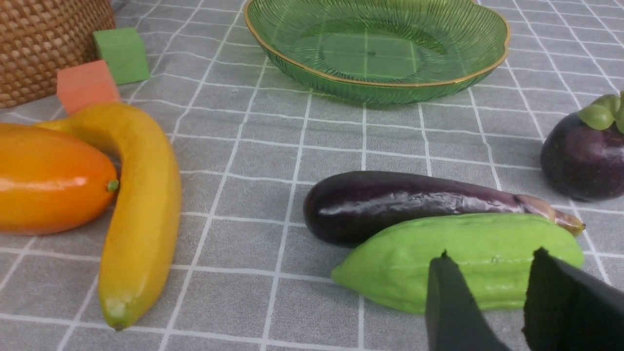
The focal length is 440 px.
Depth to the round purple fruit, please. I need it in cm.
Around 28.2 cm.
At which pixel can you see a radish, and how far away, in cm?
This image doesn't seem to have a radish in it.
